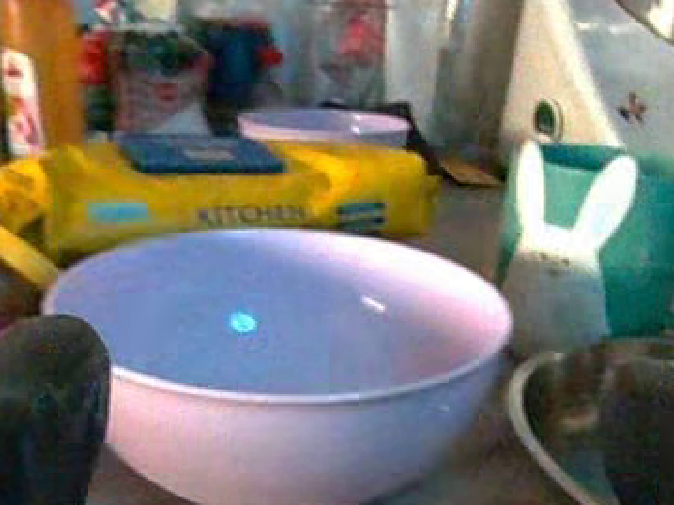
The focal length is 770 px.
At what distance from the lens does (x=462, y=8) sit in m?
0.761

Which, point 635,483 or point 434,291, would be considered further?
point 434,291

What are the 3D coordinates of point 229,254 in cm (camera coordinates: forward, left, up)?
(29.4, 4.2, -0.1)

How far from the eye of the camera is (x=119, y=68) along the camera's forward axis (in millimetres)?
571

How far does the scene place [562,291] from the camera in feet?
1.052

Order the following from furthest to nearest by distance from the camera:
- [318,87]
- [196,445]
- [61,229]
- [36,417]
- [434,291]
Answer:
[318,87]
[61,229]
[434,291]
[196,445]
[36,417]

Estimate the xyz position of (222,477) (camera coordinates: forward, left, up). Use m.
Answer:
(0.194, 0.030, -0.059)

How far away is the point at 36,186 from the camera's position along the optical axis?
1.261 ft

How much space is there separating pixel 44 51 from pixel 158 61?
95 millimetres

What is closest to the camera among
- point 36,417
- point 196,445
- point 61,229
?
point 36,417

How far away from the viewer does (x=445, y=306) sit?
268mm

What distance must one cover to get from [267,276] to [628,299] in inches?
5.77

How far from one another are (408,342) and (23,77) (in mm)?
359

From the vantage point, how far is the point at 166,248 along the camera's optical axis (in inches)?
11.03

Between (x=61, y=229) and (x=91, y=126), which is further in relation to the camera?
(x=91, y=126)

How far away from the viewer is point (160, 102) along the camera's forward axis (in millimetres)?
589

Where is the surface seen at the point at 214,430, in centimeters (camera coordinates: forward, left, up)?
(18.2, 3.0, -4.4)

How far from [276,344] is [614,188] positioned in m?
0.144

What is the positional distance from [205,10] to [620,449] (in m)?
0.653

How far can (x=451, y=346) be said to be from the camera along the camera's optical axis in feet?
0.840

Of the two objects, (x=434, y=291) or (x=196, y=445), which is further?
(x=434, y=291)

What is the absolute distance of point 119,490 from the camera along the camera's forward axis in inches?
9.15
